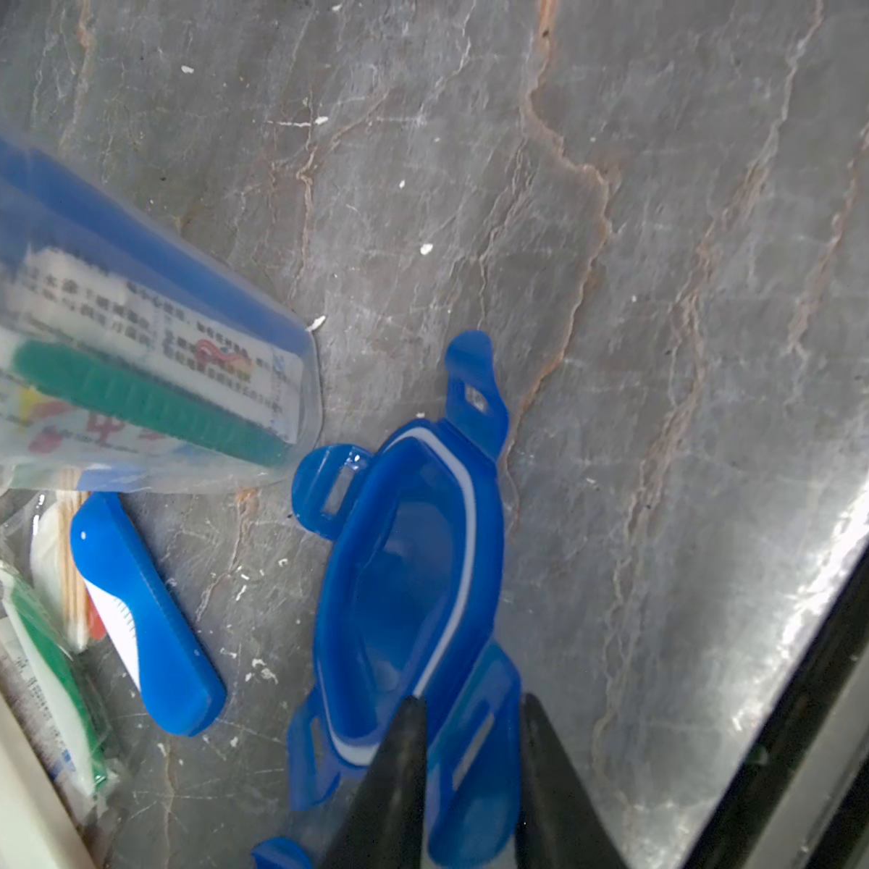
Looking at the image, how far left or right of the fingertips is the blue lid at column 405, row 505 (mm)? Estimate: 19 mm to the left.
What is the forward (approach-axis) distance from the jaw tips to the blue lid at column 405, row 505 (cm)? Estimated 6.9 cm.
